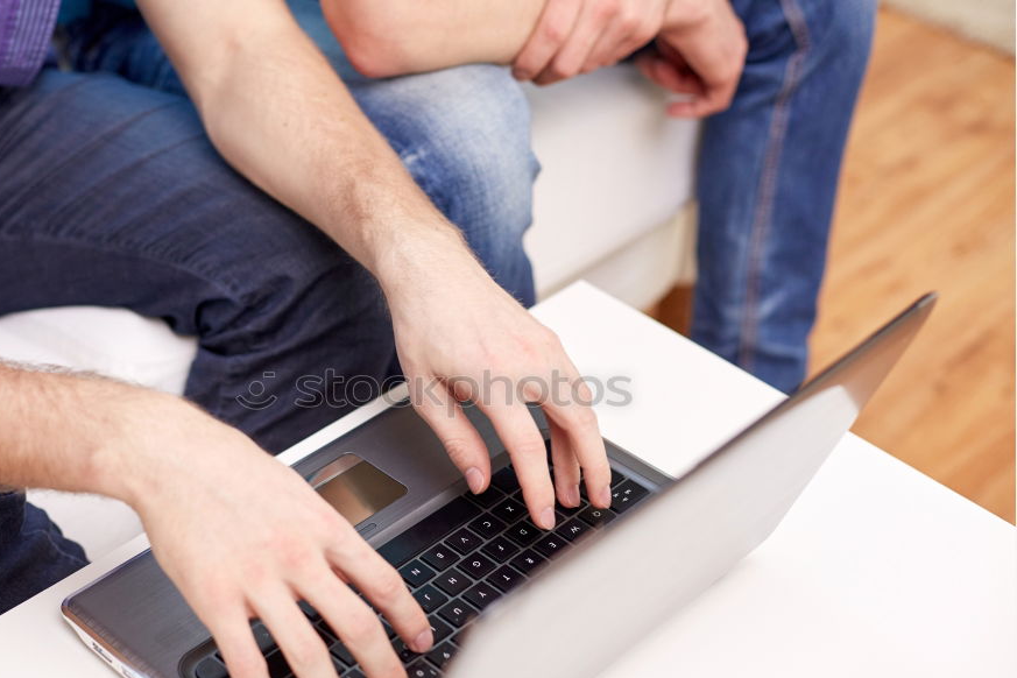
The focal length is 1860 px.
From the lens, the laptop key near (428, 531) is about 1.25 m away.
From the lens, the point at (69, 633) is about 1.21 m away.
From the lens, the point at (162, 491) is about 1.16 m away.
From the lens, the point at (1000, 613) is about 1.27 m away.
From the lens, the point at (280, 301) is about 1.56 m away.
